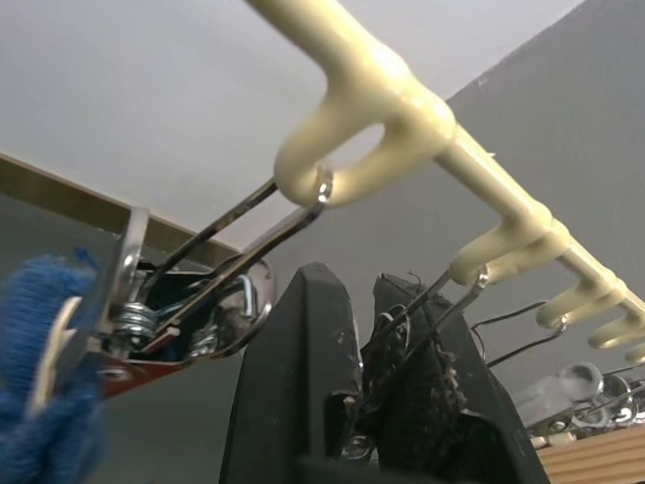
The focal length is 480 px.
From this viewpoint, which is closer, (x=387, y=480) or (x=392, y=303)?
(x=387, y=480)

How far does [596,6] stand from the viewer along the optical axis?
30.13 inches

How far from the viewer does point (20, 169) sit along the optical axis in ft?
2.64

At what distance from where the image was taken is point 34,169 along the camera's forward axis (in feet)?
2.67

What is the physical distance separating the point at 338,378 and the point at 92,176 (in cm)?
91.5

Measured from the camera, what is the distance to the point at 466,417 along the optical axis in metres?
0.06

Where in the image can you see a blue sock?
(0, 445)

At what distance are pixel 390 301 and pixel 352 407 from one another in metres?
0.03

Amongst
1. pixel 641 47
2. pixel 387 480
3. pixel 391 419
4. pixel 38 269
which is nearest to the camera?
pixel 387 480

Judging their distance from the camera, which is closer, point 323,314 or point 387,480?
point 387,480

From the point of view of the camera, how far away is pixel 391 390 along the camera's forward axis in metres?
0.07

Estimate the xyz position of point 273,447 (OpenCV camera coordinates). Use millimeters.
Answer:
(-7, 28, 63)

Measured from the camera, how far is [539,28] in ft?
2.85

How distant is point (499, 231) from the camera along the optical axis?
0.310 feet

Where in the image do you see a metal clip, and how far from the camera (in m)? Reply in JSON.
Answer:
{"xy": [428, 334], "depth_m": 0.076}

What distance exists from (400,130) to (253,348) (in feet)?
0.14

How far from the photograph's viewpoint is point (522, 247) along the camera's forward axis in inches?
3.83

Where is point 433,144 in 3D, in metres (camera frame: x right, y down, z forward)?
(0.018, -0.016, 0.079)

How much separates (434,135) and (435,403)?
42 mm
